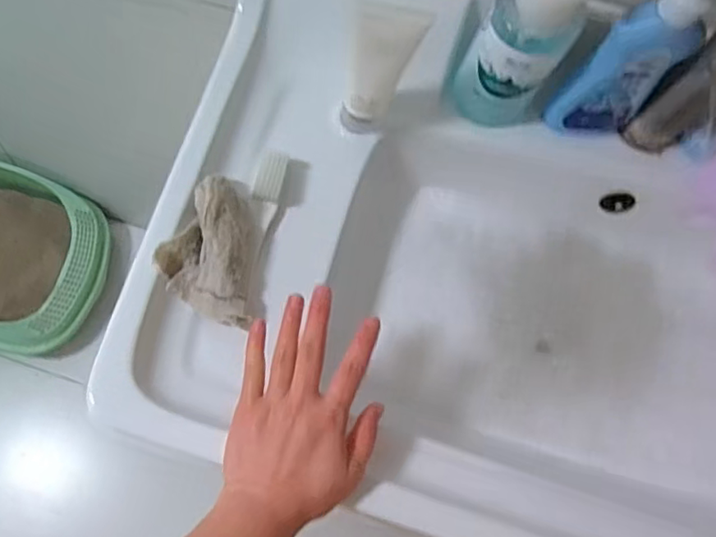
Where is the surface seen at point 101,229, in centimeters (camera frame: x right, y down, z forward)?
(-56.4, -8.8, 125.0)

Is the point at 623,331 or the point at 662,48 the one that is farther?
the point at 623,331

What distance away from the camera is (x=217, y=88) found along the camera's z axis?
0.55 metres

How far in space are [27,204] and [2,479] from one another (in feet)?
2.05

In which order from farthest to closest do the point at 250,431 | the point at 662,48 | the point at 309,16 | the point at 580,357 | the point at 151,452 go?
the point at 151,452 > the point at 580,357 > the point at 309,16 > the point at 662,48 > the point at 250,431

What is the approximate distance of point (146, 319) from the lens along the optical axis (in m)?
0.46

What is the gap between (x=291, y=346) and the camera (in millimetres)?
449

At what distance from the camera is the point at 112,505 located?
1.37 metres

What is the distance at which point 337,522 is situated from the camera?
1.18m

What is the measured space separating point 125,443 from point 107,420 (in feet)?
0.26

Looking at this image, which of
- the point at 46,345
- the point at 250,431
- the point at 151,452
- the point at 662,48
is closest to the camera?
the point at 250,431

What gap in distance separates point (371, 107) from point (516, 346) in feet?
0.90

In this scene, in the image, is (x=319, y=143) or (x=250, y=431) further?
(x=319, y=143)

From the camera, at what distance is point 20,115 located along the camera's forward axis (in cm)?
114.8

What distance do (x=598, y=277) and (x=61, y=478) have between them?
1232 mm

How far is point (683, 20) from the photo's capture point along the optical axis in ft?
1.62

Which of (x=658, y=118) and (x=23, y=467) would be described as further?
(x=23, y=467)

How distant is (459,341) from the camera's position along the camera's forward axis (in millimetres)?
617

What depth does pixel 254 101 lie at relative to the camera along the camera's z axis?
22.12 inches

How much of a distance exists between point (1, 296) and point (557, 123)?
119.0cm

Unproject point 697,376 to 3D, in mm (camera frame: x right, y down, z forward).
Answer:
(313, 104, 633)

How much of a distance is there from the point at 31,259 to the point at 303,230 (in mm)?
1027

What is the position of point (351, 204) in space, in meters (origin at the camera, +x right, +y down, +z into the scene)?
(-0.010, -0.059, 0.567)
